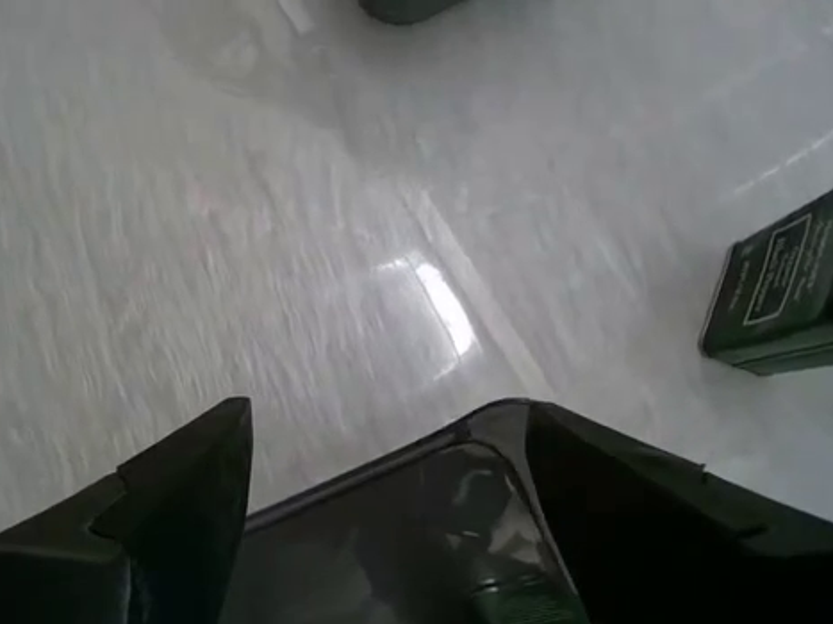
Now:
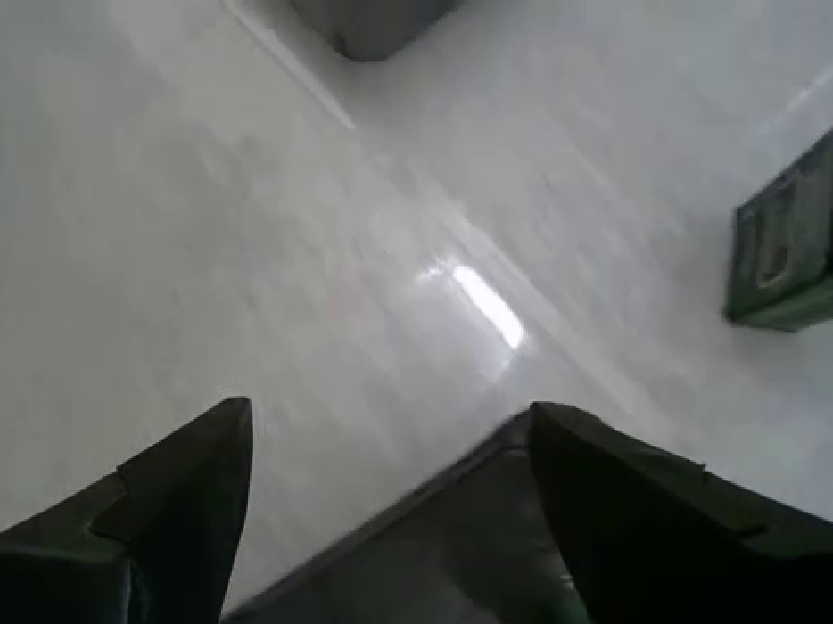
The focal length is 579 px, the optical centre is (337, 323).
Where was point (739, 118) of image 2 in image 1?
[753, 155]
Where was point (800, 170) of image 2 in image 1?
[812, 213]
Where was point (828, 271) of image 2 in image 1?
[822, 319]
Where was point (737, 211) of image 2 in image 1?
[735, 246]
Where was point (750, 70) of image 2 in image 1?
[772, 110]
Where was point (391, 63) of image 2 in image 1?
[419, 25]
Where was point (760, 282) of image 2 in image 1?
[746, 320]
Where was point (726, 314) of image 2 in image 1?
[701, 347]
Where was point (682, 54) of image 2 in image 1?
[710, 80]
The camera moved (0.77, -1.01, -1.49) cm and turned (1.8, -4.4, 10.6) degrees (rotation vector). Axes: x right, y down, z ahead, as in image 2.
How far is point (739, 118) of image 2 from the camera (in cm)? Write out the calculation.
Same point in image 1: (753, 155)
Lens distortion: small
Corrected for the turn = (753, 155) rotated by (-1.8, 4.4, -10.6) degrees = (780, 84)
Shift in x = 780 - 739 = 41 px
Pixels from centre = 780 - 337 = 443 px
Depth = (focal length × move right - pixels from centre × move ahead) / shift = (579 × 0.77 - 443 × (-1.49)) / 41 = (445.83 - (-660.07)) / 41 = 1105.9 / 41 = 27.0 cm
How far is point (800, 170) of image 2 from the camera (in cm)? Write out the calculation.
Same point in image 1: (812, 213)
Lens distortion: small
Corrected for the turn = (812, 213) rotated by (-1.8, 4.4, -10.6) degrees = (858, 130)
Shift in x = 858 - 800 = 58 px
Pixels from centre = 858 - 337 = 521 px
Depth = (focal length × move right - pixels from centre × move ahead) / shift = (579 × 0.77 - 521 × (-1.49)) / 58 = (445.83 - (-776.29)) / 58 = 1222.12 / 58 = 21.1 cm
